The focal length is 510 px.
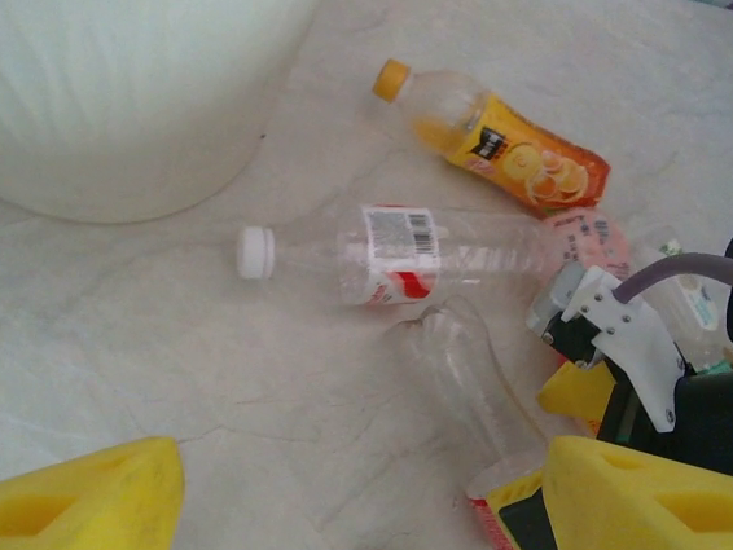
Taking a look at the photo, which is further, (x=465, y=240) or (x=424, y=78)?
(x=424, y=78)

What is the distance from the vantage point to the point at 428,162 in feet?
1.40

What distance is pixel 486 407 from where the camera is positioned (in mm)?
358

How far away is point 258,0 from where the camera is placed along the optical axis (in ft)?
0.59

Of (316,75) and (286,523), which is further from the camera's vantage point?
(316,75)

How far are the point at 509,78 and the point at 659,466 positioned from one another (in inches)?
19.14

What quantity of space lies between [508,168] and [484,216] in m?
0.07

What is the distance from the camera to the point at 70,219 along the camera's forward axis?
11.95 inches

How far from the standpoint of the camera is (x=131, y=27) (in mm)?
161

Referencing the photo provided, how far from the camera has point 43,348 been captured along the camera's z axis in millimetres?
282

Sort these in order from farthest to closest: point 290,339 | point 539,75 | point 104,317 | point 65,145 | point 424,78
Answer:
point 539,75
point 424,78
point 290,339
point 104,317
point 65,145

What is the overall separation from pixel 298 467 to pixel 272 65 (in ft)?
0.75

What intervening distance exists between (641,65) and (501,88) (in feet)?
0.73

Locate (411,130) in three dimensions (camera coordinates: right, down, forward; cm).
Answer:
(3.7, -12.1, 42.5)

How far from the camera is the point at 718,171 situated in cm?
57.4

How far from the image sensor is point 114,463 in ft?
0.25

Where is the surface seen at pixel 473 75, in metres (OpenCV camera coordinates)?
(0.101, -0.189, 0.480)

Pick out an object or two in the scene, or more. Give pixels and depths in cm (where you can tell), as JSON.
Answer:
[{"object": "orange juice bottle", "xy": [503, 146], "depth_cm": 39.1}, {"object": "white cap", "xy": [257, 254], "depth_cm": 29.9}, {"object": "bin", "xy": [121, 75], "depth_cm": 18.3}, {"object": "red-labelled clear bottle", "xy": [464, 386]}]
